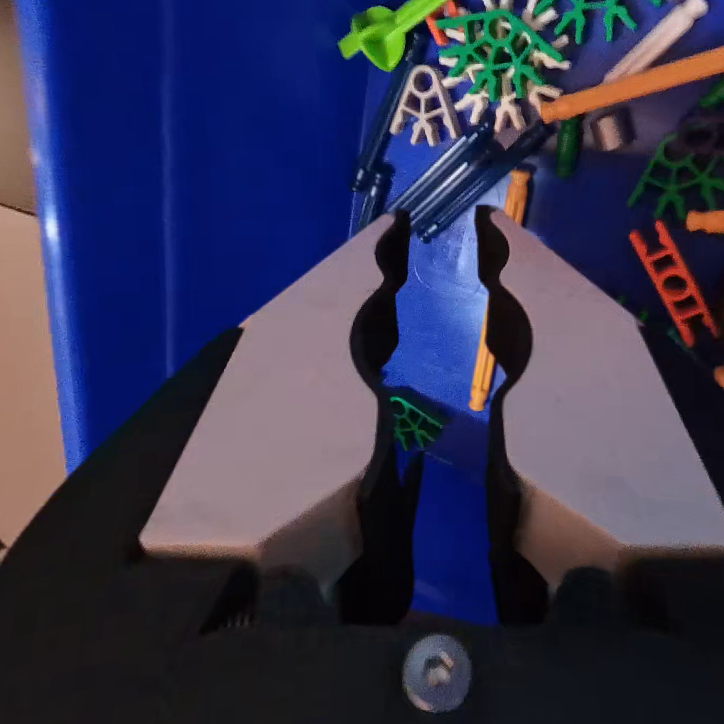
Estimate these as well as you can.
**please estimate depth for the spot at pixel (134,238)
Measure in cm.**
Approximately 13.7 centimeters.

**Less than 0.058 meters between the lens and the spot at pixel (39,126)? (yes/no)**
No

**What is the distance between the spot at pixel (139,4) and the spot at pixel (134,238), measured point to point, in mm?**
About 49 millimeters, straight-line.

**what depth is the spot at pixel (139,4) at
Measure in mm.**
I'd estimate 112 millimeters.

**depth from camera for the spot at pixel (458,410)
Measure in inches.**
The depth is 8.5 inches.

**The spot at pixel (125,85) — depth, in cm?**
The spot at pixel (125,85) sits about 11.8 centimeters away.

